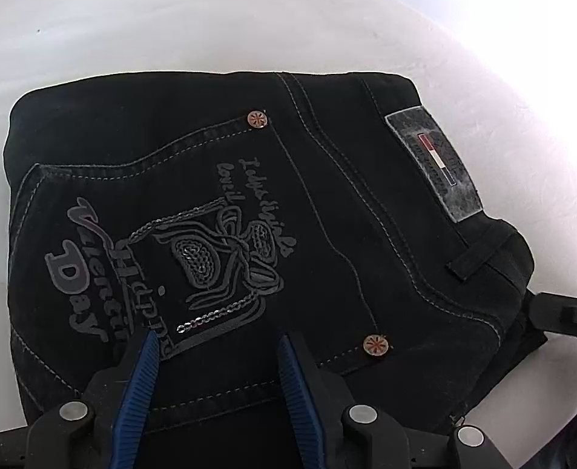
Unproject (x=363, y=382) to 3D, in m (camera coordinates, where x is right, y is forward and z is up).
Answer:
(0.027, 0.120, -0.050)

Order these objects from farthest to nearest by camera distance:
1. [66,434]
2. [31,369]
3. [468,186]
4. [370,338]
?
[468,186]
[370,338]
[31,369]
[66,434]

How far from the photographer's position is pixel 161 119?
6.66 inches

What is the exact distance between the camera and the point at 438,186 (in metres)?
0.19

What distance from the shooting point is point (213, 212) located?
0.485ft

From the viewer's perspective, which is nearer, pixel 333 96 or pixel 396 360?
pixel 396 360

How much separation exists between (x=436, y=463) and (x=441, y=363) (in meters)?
0.07

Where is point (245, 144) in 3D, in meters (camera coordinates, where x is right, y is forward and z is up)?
(-0.019, 0.172, 0.042)

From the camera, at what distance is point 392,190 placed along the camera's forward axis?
178mm

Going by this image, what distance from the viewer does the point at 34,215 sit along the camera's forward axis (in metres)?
0.12

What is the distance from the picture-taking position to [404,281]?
5.91 inches

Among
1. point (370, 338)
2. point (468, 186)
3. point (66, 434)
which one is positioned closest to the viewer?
point (66, 434)

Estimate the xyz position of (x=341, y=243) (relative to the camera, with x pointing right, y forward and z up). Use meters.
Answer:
(0.022, 0.155, -0.004)

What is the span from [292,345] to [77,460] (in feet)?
0.22

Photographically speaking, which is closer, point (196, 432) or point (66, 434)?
point (66, 434)

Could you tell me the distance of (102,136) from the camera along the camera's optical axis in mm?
154

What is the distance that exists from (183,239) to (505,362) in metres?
0.16

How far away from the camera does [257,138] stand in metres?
0.17

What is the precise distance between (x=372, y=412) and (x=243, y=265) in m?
0.08

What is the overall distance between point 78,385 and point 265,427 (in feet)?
0.20

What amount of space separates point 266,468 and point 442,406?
6.8cm

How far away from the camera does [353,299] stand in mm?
141

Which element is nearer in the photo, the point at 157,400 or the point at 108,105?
the point at 157,400
